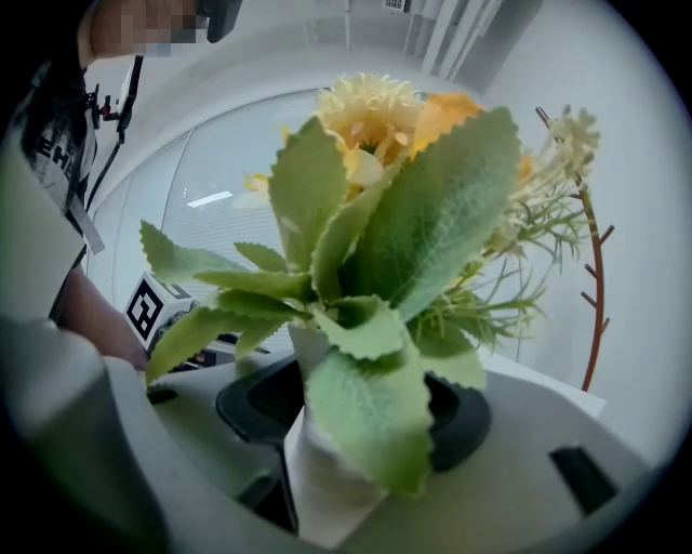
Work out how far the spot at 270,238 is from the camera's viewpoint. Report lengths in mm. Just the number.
694
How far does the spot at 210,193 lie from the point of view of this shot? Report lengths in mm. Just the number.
726
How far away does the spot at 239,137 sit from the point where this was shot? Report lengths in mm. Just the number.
753
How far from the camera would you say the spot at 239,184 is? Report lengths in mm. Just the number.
722
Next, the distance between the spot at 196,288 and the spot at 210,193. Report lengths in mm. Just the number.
551
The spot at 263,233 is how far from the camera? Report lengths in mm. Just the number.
697
